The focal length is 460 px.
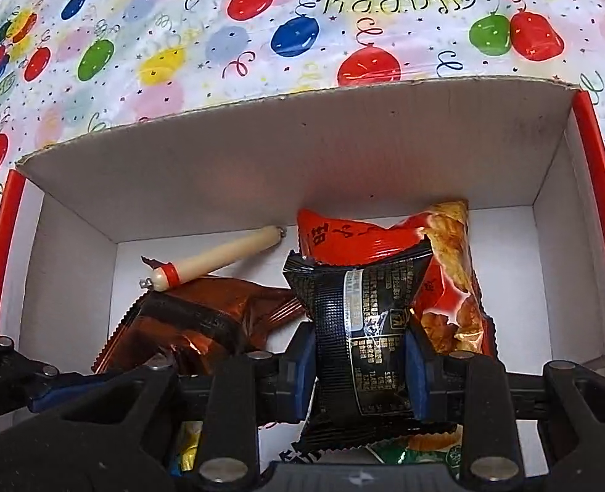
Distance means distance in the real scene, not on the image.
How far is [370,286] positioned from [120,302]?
0.209m

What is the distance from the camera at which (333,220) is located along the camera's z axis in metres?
0.228

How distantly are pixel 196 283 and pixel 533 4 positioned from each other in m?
0.312

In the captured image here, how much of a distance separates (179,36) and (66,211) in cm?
20.3

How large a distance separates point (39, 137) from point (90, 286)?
0.652 feet

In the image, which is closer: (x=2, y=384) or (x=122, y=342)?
(x=2, y=384)

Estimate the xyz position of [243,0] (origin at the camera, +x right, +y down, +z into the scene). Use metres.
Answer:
(-0.058, -0.216, 0.368)

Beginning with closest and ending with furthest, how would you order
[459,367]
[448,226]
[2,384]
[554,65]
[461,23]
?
1. [459,367]
2. [2,384]
3. [448,226]
4. [554,65]
5. [461,23]

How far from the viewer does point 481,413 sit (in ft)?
0.233

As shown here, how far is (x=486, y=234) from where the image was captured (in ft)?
0.807

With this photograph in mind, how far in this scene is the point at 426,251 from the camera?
14.7 centimetres

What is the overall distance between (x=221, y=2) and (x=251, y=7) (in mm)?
36

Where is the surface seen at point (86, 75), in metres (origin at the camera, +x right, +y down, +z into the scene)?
(-0.214, -0.159, 0.390)

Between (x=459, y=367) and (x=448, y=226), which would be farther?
(x=448, y=226)

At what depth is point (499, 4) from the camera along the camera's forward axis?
0.292 meters

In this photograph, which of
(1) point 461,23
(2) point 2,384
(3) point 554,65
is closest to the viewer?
(2) point 2,384

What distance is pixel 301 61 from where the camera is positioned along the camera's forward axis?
1.059 feet

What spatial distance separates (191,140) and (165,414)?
0.484 ft

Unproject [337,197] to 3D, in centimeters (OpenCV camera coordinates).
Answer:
(1.9, -2.6, 24.4)

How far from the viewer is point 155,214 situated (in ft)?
0.866

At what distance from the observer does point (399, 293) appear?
0.139 m

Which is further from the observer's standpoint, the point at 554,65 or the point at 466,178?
the point at 554,65

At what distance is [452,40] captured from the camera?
11.72 inches
